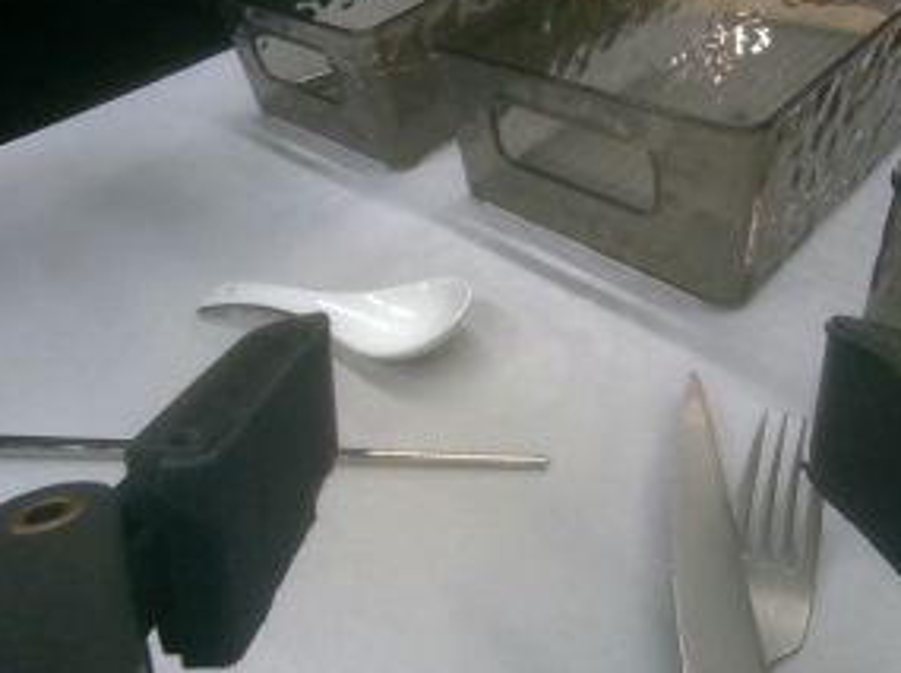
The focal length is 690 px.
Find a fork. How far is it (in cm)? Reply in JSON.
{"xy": [779, 560], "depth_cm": 18.5}
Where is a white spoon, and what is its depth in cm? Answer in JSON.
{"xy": [393, 323], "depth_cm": 27.4}
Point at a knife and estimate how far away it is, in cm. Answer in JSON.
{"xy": [716, 611], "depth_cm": 16.9}
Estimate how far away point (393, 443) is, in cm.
23.3
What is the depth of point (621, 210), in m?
0.27
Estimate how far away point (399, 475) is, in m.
0.22
